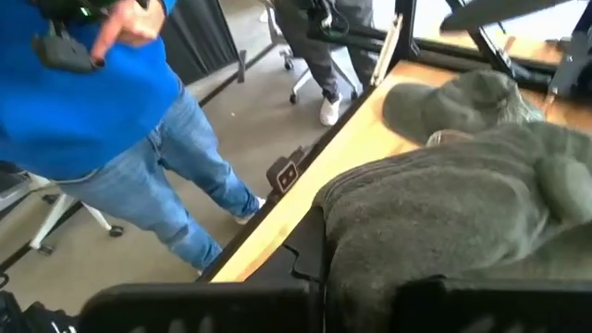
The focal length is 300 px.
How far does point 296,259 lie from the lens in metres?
0.07

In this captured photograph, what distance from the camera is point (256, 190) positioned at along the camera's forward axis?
5.413 ft

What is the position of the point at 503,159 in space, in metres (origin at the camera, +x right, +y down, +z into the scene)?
(0.071, -0.002, 0.104)

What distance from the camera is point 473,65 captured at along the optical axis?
25.22 inches

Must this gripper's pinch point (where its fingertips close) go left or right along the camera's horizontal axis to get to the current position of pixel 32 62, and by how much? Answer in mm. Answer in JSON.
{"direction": "left", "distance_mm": 457}

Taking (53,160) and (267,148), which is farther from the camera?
(267,148)

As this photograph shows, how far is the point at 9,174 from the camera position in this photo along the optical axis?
1.29m

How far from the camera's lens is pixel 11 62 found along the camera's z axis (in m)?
0.48

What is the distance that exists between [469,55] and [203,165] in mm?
795

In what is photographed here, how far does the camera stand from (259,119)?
2038mm

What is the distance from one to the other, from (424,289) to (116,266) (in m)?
1.78

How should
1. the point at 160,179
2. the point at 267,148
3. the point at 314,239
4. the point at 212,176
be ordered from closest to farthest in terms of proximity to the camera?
the point at 314,239, the point at 160,179, the point at 212,176, the point at 267,148

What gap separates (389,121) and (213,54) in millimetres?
2168

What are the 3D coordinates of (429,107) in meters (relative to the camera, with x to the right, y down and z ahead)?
(0.237, -0.108, 0.548)

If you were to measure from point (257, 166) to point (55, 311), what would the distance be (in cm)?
128.0

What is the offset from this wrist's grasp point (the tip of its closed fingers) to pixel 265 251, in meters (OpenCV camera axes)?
(-0.068, 0.118, 0.369)

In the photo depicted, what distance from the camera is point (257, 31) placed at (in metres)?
2.89

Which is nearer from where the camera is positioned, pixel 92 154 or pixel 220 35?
pixel 92 154

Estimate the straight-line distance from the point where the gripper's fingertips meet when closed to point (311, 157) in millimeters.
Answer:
479

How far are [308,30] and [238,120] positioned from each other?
1.31m

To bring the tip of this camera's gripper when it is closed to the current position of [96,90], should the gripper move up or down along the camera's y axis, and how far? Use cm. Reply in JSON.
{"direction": "up", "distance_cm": 16.6}

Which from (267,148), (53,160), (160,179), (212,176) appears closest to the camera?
(53,160)

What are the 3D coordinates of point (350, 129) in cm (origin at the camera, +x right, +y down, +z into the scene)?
(10.2, -7.5, 61.7)

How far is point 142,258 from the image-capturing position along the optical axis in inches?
57.93

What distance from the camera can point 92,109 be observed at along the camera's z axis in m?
0.58

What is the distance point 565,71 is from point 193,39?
2.26 m
